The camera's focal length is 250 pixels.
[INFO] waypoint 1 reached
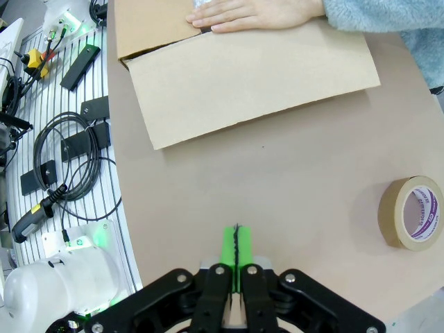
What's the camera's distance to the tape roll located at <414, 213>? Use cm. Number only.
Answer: 32.3
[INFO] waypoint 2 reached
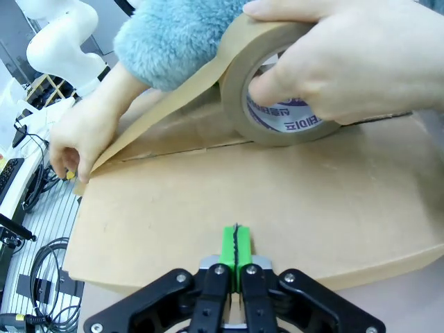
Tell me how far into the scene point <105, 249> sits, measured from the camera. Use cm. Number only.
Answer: 19.1
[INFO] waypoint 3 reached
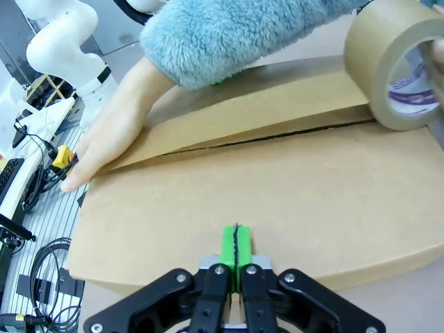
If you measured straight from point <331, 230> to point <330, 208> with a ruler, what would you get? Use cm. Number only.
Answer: 1.6
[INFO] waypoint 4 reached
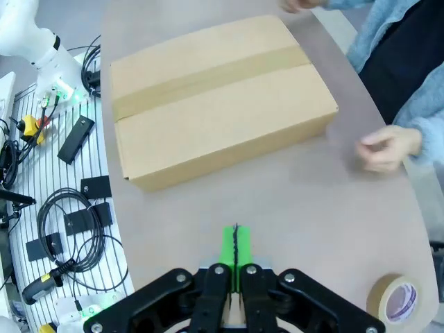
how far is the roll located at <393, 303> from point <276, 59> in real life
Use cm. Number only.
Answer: 48.7
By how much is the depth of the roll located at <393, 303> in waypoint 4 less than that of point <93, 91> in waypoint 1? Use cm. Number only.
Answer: 25.9
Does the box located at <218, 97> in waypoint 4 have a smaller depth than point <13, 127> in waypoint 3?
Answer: Yes
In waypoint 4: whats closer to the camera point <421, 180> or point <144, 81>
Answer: point <144, 81>
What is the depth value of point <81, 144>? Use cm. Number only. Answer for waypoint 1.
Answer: 55.6
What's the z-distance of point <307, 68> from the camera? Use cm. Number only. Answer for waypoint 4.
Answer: 37.7
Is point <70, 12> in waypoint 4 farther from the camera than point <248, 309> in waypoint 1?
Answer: Yes
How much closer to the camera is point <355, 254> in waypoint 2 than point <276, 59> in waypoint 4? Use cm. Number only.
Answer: 25.4
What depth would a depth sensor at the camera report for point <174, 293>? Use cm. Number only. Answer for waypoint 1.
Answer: 9.2
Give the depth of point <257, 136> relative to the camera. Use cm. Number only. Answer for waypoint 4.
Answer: 35.7
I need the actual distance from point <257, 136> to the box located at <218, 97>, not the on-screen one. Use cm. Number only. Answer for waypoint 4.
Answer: 8.8
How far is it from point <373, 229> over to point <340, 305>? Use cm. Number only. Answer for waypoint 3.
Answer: 8.0
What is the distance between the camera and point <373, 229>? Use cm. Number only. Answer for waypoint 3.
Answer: 13.4
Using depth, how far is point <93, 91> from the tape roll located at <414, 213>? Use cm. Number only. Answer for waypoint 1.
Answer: 76.4
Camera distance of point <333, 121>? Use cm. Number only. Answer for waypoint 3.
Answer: 19.6
